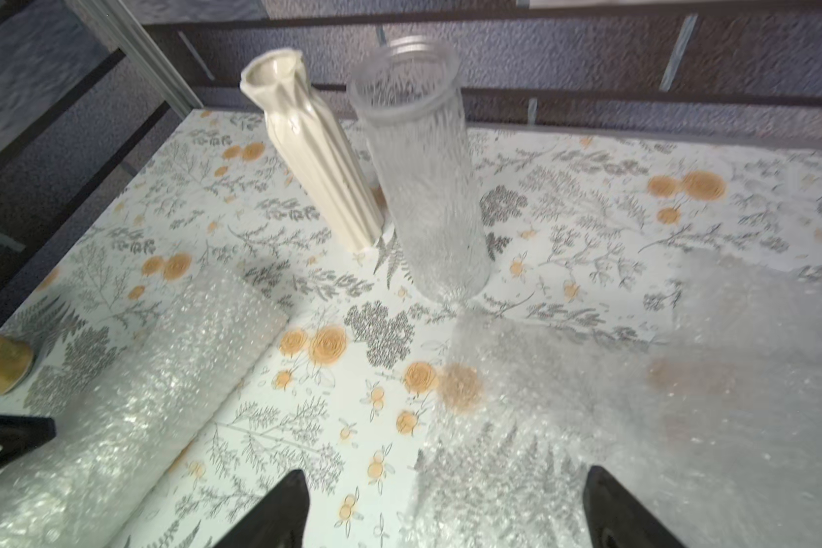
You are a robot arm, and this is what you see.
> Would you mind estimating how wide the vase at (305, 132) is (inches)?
Roughly 2.3 inches.
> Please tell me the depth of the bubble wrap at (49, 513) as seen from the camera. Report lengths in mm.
Roughly 241 millimeters.
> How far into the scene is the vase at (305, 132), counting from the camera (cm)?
Roughly 28.0 centimeters.
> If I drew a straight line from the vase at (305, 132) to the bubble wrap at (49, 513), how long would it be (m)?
Roughly 0.328 meters.
